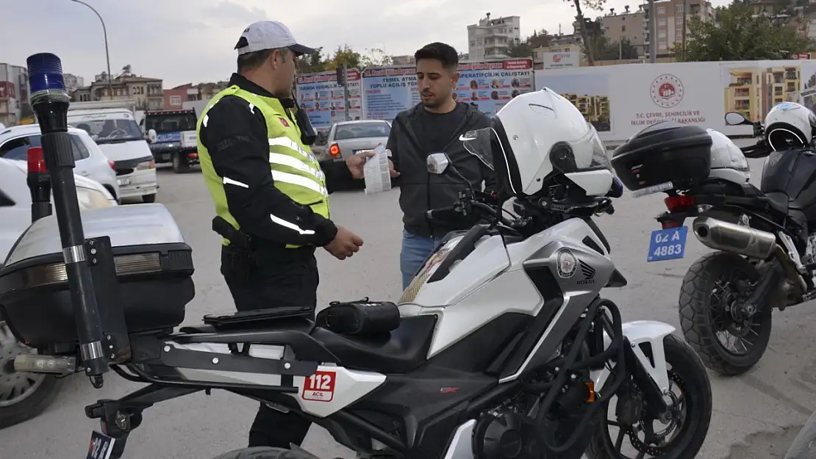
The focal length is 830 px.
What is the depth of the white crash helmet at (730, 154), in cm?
469.1
